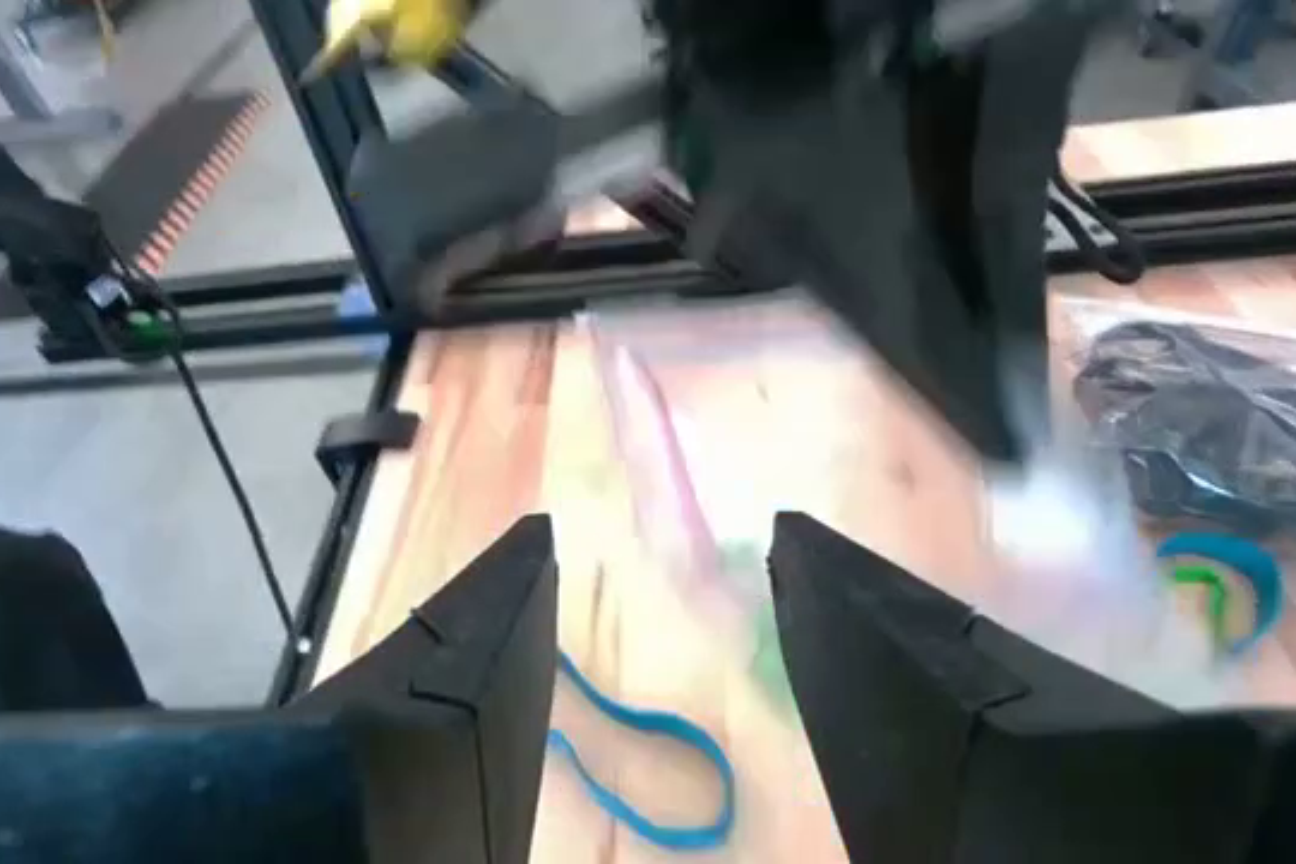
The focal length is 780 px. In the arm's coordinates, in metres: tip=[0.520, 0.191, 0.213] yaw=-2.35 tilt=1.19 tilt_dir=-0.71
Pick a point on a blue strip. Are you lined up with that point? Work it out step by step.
Blue strip: pixel (666, 723)
Going straight down, the gripper lands: below the image
Error right in the image ≈ -0.019 m
Error up in the image ≈ 0.084 m
Image right, in the arm's axes = (cos(yaw), sin(yaw)) = (cos(-2.35), sin(-2.35)) = (-0.703, -0.711)
Image up, in the arm's axes = (-sin(yaw), cos(yaw)) = (0.711, -0.703)
Move = error right * image right + error up * image up = -0.019 * (-0.703, -0.711) + 0.084 * (0.711, -0.703) = (0.073, -0.046) m
Goal = tip + move = (0.520, 0.191) + (0.073, -0.046) = (0.593, 0.145) m
Distance to move = sqrt(0.073^2 + (-0.046)^2) = 0.086 m
Lined up (within 0.02 m)? 0.086 >= 0.02, so no
